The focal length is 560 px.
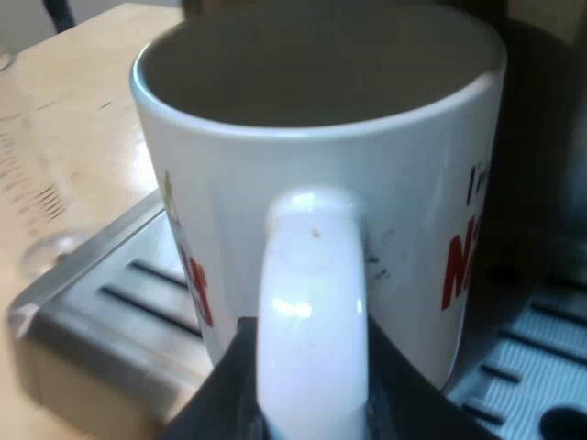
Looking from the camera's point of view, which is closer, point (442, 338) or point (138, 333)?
point (442, 338)

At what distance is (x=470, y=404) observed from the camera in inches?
6.34

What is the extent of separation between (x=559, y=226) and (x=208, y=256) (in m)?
0.13

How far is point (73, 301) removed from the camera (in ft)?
0.68

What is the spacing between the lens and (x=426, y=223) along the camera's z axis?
0.12 meters

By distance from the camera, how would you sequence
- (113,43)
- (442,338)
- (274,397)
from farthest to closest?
(113,43)
(442,338)
(274,397)

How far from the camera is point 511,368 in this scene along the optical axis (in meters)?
0.17

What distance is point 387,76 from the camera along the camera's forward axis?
164 millimetres

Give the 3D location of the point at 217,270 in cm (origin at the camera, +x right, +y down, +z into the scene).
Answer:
(-1.9, 0.9, 12.8)

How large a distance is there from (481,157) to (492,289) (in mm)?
80

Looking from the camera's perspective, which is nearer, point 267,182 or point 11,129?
point 267,182

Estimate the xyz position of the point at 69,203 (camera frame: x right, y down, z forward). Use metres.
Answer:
(-0.121, -0.014, 0.294)

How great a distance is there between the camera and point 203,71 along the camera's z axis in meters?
0.15

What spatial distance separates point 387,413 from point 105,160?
1.174ft

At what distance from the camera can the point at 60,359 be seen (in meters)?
0.20

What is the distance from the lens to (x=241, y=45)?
15.6 cm

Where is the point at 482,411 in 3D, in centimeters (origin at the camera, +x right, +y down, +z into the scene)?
(5.1, 5.1, 15.9)

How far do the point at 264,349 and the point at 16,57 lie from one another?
0.22 m

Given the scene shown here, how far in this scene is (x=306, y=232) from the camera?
0.325 ft

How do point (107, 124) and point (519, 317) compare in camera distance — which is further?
point (107, 124)

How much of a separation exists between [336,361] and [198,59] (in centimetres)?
9.9

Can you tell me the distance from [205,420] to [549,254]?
0.17m

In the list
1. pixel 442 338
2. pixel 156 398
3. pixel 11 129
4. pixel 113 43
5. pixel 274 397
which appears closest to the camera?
pixel 274 397
